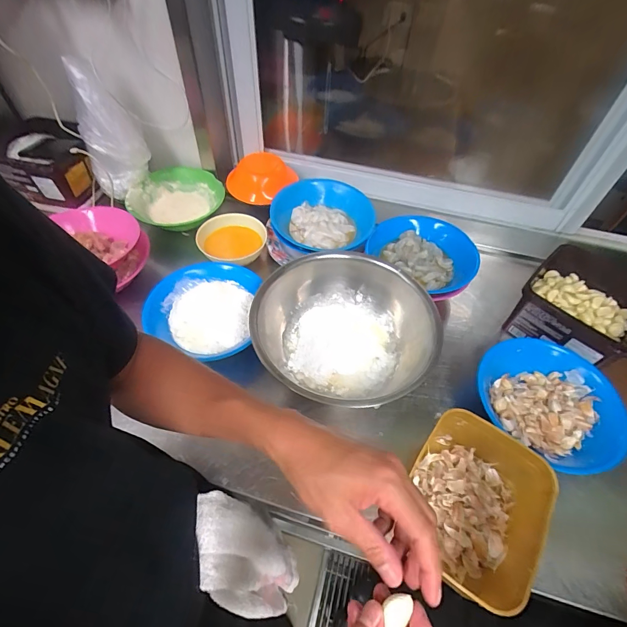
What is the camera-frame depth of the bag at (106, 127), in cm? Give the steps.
Edges: (70, 55), (121, 200)
Physical size across the view ≈ 30.8 cm
Size in the image = √((121 - 70)² + (200 - 55)²) = 154 px
Focal length ≈ 350 px
Distance from the camera = focal length · physical size / size in the image = 350 · 30.8 / 154 = 70.0 cm
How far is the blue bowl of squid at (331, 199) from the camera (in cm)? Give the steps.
Edges: (269, 216), (376, 216)
Physical size across the view ≈ 22.9 cm
Size in the image = 376 - 269 = 107 px
Distance from the camera = focal length · physical size / size in the image = 350 · 22.9 / 107 = 74.9 cm
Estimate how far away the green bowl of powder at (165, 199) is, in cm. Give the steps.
Edges: (125, 198), (225, 197)
Physical size across the view ≈ 23.4 cm
Size in the image = √((225 - 125)² + (198 - 197)²) = 100 px
Distance from the camera = focal length · physical size / size in the image = 350 · 23.4 / 100 = 81.9 cm
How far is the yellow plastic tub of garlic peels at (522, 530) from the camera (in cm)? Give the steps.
Edges: (411, 470), (543, 549)
Physical size across the view ≈ 20.3 cm
Size in the image = √((543 - 411)² + (549 - 470)²) = 154 px
Distance from the camera = focal length · physical size / size in the image = 350 · 20.3 / 154 = 46.1 cm
